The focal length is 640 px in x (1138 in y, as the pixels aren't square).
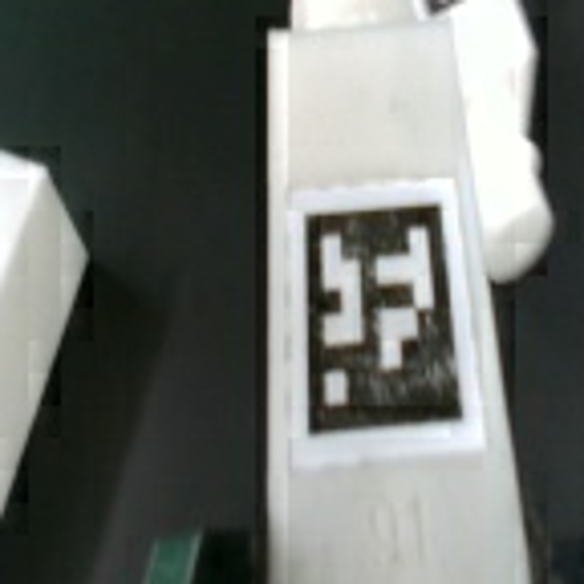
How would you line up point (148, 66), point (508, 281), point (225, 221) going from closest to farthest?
point (508, 281), point (225, 221), point (148, 66)

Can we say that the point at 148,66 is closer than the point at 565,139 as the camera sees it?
No

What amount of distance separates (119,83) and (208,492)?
4.14 inches

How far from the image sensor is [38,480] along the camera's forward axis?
0.208 meters

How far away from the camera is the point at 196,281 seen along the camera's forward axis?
0.713 feet

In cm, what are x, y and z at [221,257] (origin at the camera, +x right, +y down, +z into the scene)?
(-2.4, -0.7, 21.8)

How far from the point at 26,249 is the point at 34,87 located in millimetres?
72

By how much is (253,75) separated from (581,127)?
117 millimetres

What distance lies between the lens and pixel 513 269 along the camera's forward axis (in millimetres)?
181

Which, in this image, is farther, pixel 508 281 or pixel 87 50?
pixel 87 50

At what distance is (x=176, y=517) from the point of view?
0.638 ft

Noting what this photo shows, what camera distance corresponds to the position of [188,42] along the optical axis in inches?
9.87

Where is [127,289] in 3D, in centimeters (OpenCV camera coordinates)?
(-5.5, -0.1, 22.2)

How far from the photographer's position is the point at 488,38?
7.18 inches

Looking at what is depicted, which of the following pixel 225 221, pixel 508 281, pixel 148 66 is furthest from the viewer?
pixel 148 66

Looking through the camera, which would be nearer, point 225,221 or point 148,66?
point 225,221

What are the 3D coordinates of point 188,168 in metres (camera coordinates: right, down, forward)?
(-0.037, -0.025, 0.232)

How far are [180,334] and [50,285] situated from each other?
4.1cm

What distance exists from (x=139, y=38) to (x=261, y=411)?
0.354 ft

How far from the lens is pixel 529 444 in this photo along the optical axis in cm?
17.7

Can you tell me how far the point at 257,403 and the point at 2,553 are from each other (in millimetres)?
79

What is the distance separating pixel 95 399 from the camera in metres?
0.212

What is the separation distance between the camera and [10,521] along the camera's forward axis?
0.675ft
